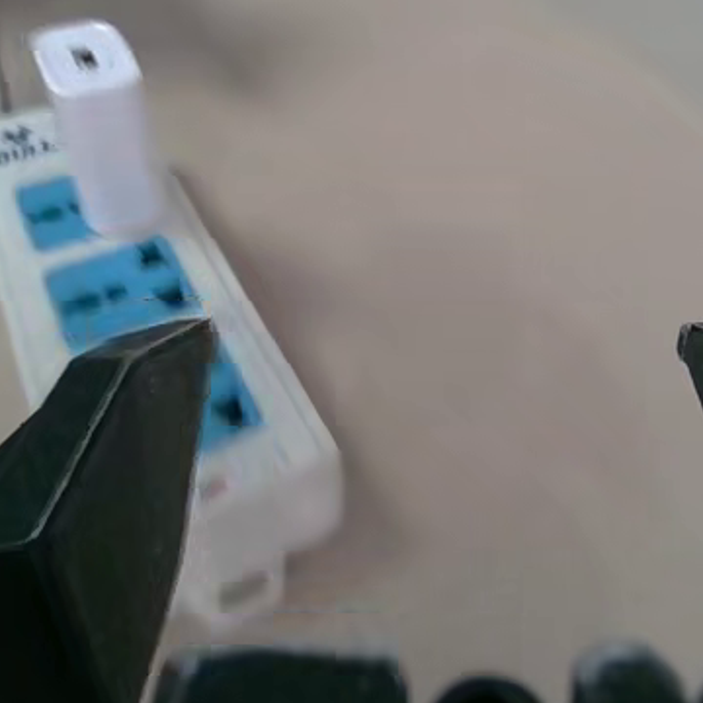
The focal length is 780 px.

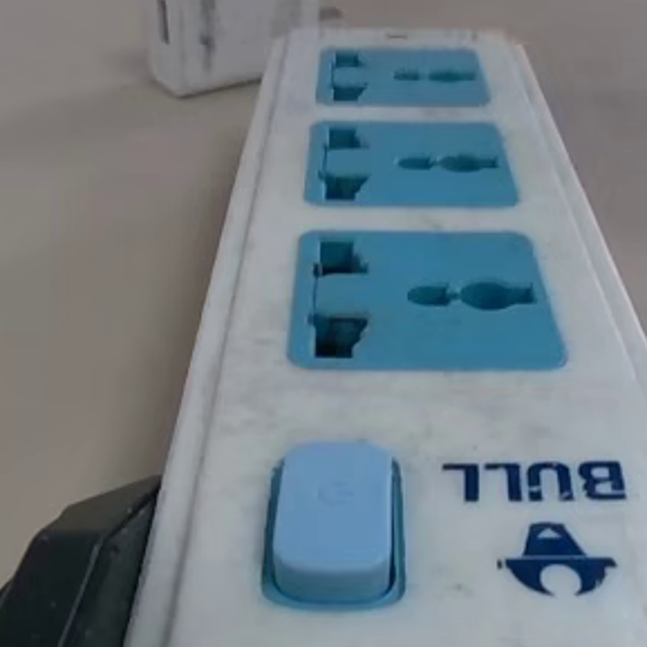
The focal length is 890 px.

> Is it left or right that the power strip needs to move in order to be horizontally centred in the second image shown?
left
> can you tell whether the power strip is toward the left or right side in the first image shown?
left
